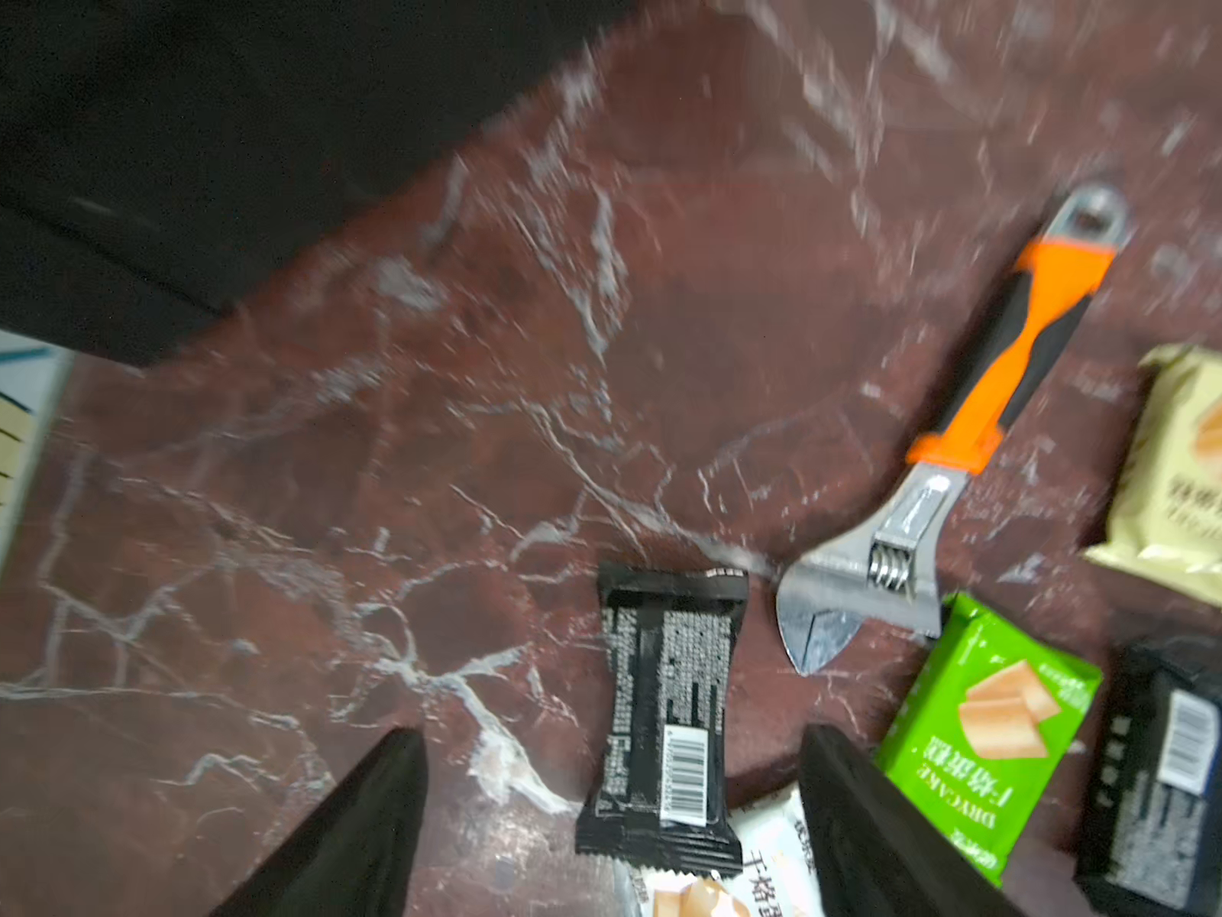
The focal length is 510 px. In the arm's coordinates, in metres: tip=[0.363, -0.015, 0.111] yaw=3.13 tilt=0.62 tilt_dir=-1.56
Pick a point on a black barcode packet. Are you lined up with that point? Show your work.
Black barcode packet: at (659, 716)
Going straight down, the gripper lands at: (615, 649)
Offset right in the image ~ 0.015 m
Offset up in the image ~ -0.021 m
Image right, in the arm's axes = (cos(yaw), sin(yaw)) = (cos(3.13), sin(3.13)) = (-1.000, 0.012)
Image up, in the arm's axes = (-sin(yaw), cos(yaw)) = (-0.012, -1.000)
Move = offset right * image right + offset up * image up = 0.015 * (-1.000, 0.012) + (-0.021) * (-0.012, -1.000) = (-0.015, 0.021) m
Goal = tip + move = (0.363, -0.015) + (-0.015, 0.021) = (0.348, 0.006) m
Length of the move = sqrt((-0.015)**2 + 0.021**2) = 0.026 m
Lined up (within 0.02 m)? 0.026 >= 0.02, so no
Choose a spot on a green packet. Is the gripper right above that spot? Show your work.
Green packet: at (984, 739)
Going straight down, the gripper lands at: (615, 649)
Offset right in the image ~ 0.122 m
Offset up in the image ~ -0.028 m
Image right, in the arm's axes = (cos(yaw), sin(yaw)) = (cos(3.13), sin(3.13)) = (-1.000, 0.012)
Image up, in the arm's axes = (-sin(yaw), cos(yaw)) = (-0.012, -1.000)
Move = offset right * image right + offset up * image up = 0.122 * (-1.000, 0.012) + (-0.028) * (-0.012, -1.000) = (-0.122, 0.029) m
Goal = tip + move = (0.363, -0.015) + (-0.122, 0.029) = (0.241, 0.014) m
Length of the move = sqrt((-0.122)**2 + 0.029**2) = 0.125 m
Lined up (within 0.02 m)? 0.125 >= 0.02, so no
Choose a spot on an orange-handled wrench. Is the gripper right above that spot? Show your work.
Orange-handled wrench: at (991, 399)
Going straight down, the gripper lands at: (615, 649)
Offset right in the image ~ 0.135 m
Offset up in the image ~ 0.081 m
Image right, in the arm's axes = (cos(yaw), sin(yaw)) = (cos(3.13), sin(3.13)) = (-1.000, 0.012)
Image up, in the arm's axes = (-sin(yaw), cos(yaw)) = (-0.012, -1.000)
Move = offset right * image right + offset up * image up = 0.135 * (-1.000, 0.012) + 0.081 * (-0.012, -1.000) = (-0.136, -0.079) m
Goal = tip + move = (0.363, -0.015) + (-0.136, -0.079) = (0.227, -0.094) m
Length of the move = sqrt((-0.136)**2 + (-0.079)**2) = 0.157 m
Lined up (within 0.02 m)? 0.157 >= 0.02, so no
